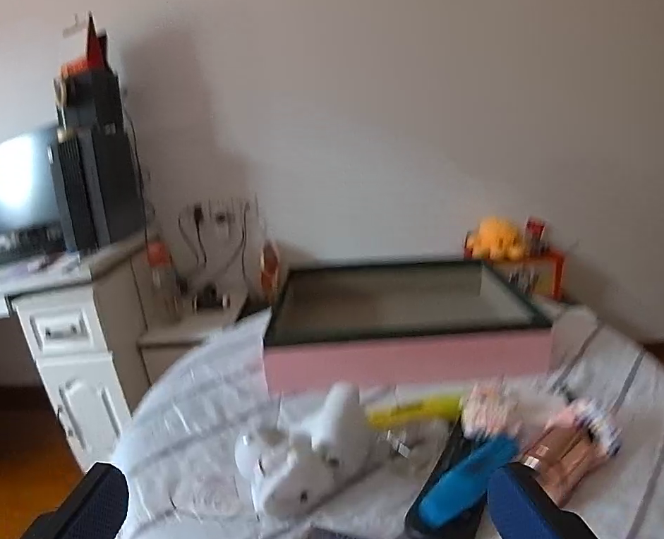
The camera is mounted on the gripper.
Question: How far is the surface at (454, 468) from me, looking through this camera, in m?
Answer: 0.240 metres

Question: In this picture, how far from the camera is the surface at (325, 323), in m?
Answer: 0.530 metres

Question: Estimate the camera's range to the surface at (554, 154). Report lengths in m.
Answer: 1.449 metres

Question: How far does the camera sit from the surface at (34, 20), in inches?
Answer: 49.2 inches

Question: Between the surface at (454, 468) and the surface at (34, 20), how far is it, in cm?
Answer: 199.6 centimetres

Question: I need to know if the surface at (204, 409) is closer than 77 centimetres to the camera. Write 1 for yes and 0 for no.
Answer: 1

